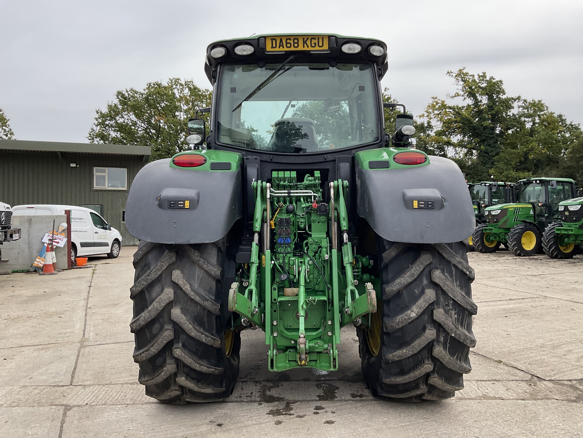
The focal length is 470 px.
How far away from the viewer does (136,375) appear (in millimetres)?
4164

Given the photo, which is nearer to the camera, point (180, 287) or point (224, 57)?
point (180, 287)

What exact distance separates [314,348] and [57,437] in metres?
1.71

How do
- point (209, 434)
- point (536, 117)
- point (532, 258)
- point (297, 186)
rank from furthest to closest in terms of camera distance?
point (536, 117) → point (532, 258) → point (297, 186) → point (209, 434)

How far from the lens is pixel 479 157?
37531 mm

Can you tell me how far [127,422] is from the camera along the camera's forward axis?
312 centimetres

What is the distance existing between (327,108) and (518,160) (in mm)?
38745

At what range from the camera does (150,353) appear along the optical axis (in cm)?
294

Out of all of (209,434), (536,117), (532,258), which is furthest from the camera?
(536,117)

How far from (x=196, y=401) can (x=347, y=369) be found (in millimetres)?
1500

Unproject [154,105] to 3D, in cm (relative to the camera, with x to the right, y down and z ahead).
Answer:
(-1134, -936, 3869)

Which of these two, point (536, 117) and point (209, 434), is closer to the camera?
point (209, 434)

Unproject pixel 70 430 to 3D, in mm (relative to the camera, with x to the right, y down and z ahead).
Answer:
(-1433, 1371, 3031)

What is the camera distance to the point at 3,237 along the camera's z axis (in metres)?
10.7

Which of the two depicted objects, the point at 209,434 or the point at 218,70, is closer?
the point at 209,434

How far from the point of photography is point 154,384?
3.03 meters

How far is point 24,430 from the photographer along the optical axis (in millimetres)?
3059

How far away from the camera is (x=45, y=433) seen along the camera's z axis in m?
3.01

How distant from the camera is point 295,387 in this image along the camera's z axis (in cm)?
371

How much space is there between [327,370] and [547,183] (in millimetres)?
16288

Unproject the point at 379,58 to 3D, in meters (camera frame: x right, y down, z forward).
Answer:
(0.72, -1.33, 3.85)

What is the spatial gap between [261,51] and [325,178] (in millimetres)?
1135

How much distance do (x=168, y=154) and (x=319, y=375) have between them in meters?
36.0
